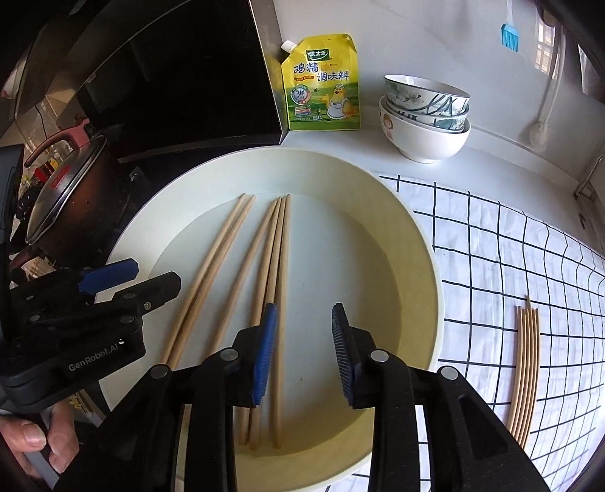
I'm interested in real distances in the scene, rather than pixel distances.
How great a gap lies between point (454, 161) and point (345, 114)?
0.19 m

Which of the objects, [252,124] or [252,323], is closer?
[252,323]

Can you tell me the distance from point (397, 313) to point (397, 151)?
0.842 ft

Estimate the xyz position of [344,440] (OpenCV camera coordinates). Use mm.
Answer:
(27, 121, 118)

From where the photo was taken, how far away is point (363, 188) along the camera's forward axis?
0.19 metres

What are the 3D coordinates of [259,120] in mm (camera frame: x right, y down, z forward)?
(-73, -226, 330)

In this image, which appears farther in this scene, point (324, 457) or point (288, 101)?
point (288, 101)

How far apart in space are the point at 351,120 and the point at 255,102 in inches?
6.25

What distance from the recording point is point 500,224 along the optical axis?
20.8cm

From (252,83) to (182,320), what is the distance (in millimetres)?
329

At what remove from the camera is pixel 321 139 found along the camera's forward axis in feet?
1.13

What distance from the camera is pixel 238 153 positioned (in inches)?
8.39

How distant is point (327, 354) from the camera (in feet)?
0.54

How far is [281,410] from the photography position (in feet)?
0.48

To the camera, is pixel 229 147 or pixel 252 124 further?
pixel 229 147

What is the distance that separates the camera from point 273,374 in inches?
6.26

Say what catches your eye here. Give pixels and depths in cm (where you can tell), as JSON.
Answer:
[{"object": "white cloth", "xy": [510, 246]}, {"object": "checked cloth", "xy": [491, 246], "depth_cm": 20.6}]

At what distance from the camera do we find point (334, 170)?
0.20 metres
